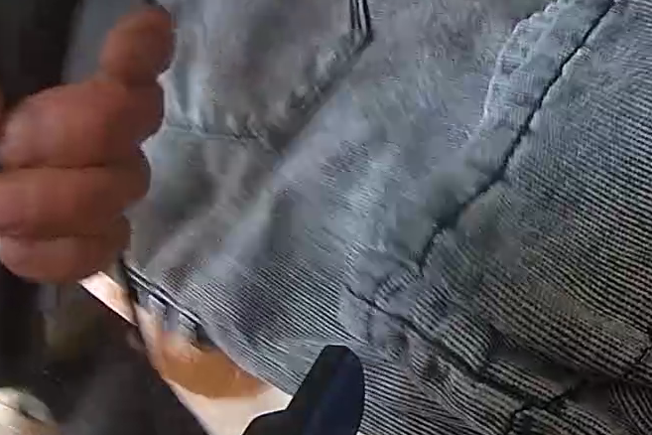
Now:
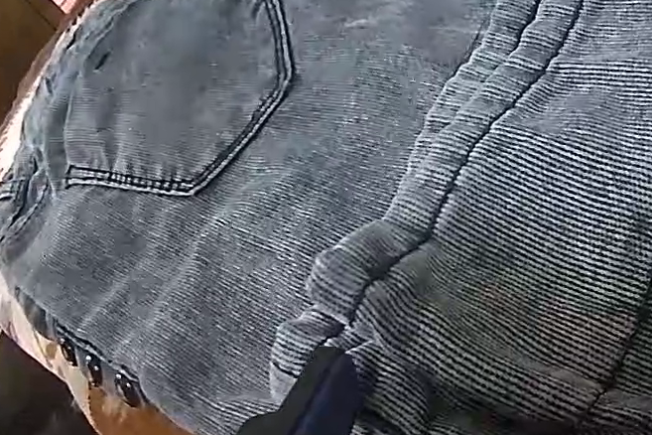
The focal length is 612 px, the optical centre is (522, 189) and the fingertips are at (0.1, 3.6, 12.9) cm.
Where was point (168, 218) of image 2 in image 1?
[242, 167]
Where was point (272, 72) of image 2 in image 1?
[347, 28]
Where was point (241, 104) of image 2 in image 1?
[316, 58]
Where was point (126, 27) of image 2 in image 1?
out of view
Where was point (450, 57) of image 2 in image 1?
[523, 12]
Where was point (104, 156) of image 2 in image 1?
[177, 105]
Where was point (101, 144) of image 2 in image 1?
[174, 93]
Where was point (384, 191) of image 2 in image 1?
[456, 143]
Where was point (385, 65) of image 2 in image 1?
[459, 22]
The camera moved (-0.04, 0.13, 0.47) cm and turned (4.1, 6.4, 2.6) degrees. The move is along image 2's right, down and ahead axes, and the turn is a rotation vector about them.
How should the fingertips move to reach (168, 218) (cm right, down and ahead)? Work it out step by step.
Match in image 1: (242, 167)
Lens distortion: too large to triangulate
Estimated depth ≈ 21.5 cm
Right of the camera ≈ -14.2 cm
Down from the camera ≈ 1.2 cm
From the fingertips = (right, down, depth) − fingertips = (-14.2, 1.2, 21.5) − (0.1, 3.6, 12.9) = (-14.3, -2.4, 8.6) cm
Between the fingers? no
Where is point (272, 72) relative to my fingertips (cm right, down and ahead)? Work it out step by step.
Match in image 1: (347, 28)
Lens distortion: too large to triangulate
Estimated depth ≈ 23.0 cm
Right of the camera ≈ -10.1 cm
Down from the camera ≈ -4.7 cm
From the fingertips = (right, down, depth) − fingertips = (-10.1, -4.7, 23.0) − (0.1, 3.6, 12.9) = (-10.2, -8.3, 10.1) cm
Between the fingers? no
